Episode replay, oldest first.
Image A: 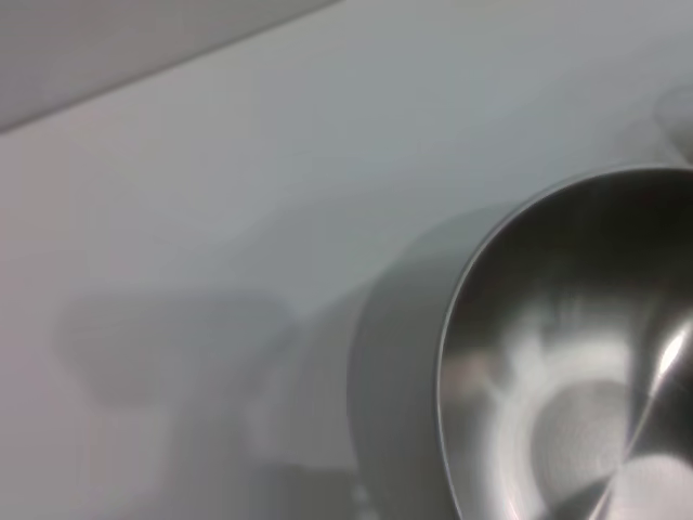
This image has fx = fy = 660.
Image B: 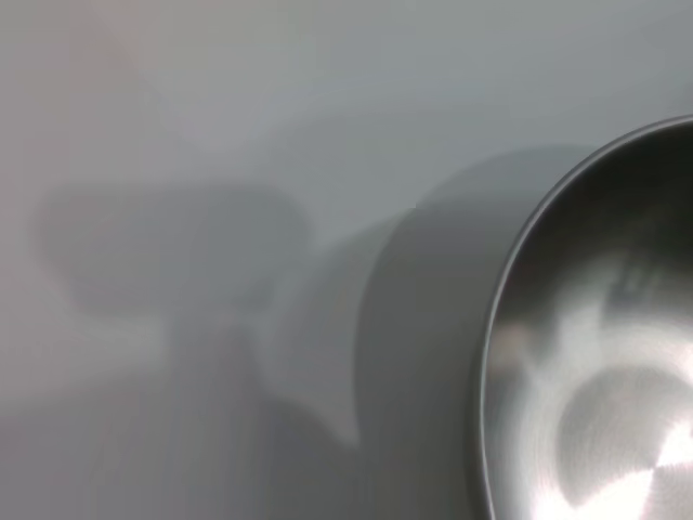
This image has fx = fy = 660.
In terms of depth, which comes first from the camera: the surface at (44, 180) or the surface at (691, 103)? The surface at (44, 180)
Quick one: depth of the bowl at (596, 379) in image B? 0.257 metres
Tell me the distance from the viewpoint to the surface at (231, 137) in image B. 0.273 metres
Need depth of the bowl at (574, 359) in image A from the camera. 0.309 metres
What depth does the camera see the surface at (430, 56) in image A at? 0.393 metres
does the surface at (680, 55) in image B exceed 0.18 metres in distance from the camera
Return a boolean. True
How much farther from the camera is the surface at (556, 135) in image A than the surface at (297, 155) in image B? 0.099 metres
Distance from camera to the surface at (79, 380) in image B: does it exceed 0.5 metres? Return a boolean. False
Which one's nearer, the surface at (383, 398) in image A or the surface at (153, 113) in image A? The surface at (383, 398) in image A
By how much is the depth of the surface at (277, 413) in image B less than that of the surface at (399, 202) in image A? 0.106 metres
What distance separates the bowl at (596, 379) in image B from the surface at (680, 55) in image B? 0.171 metres
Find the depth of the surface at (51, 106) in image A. 0.344 metres
